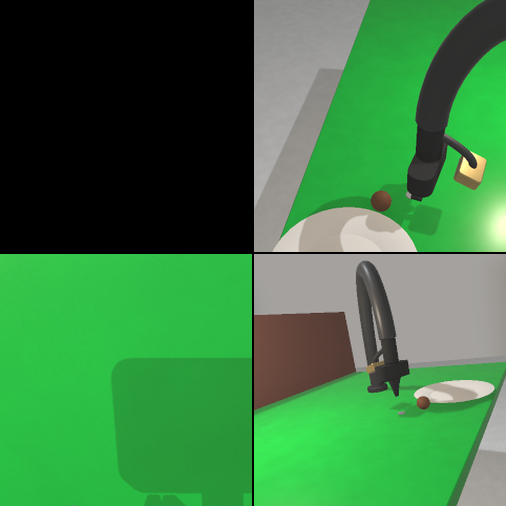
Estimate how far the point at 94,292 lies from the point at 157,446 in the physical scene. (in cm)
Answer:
5.6 centimetres
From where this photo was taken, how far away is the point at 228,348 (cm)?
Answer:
12.3 centimetres
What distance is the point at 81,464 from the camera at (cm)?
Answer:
14.1 centimetres
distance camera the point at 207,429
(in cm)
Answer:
13.3 centimetres
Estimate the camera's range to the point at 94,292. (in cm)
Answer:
12.0 centimetres
